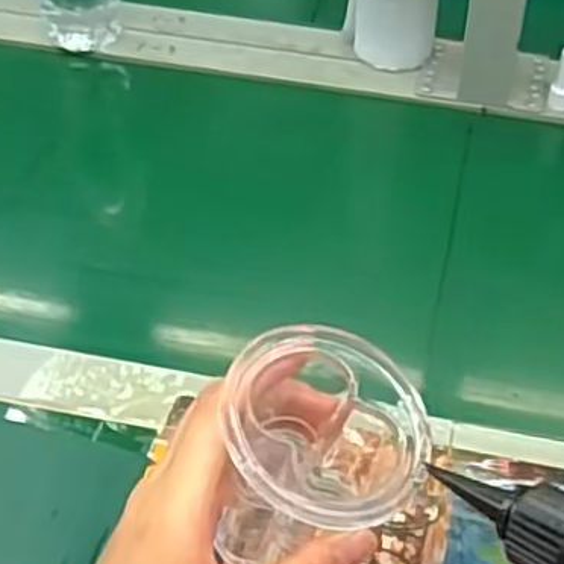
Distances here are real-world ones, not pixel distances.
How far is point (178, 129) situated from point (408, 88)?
22.0cm

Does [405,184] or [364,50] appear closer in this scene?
[364,50]

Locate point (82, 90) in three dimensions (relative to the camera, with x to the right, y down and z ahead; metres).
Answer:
(-0.169, -0.163, 0.800)

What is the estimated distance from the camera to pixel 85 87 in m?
0.799

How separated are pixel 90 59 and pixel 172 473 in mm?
537

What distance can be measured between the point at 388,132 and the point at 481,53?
5.98 inches

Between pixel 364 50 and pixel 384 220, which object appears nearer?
pixel 364 50

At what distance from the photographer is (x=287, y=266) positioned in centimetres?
94.6

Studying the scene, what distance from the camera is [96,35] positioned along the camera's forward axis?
778mm

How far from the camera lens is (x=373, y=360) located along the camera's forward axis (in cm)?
32.9

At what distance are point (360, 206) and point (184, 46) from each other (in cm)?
22.9

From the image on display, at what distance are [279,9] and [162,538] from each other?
982 mm

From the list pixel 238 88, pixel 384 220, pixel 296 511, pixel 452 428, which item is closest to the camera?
pixel 296 511

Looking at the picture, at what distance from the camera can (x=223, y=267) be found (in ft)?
3.142

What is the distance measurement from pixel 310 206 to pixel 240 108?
12.5cm

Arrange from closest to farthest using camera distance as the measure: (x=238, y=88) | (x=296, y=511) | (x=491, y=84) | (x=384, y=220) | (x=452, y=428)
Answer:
1. (x=296, y=511)
2. (x=452, y=428)
3. (x=491, y=84)
4. (x=238, y=88)
5. (x=384, y=220)

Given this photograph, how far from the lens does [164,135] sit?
0.843 m

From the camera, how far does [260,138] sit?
2.782 feet

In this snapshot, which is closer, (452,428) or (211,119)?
(452,428)

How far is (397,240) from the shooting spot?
0.910 meters

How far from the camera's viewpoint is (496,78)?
70.8cm

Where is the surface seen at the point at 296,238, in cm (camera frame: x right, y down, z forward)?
(1.4, -4.3, 92.1)

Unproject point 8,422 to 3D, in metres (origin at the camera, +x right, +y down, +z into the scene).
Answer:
(-0.146, 0.075, 0.519)
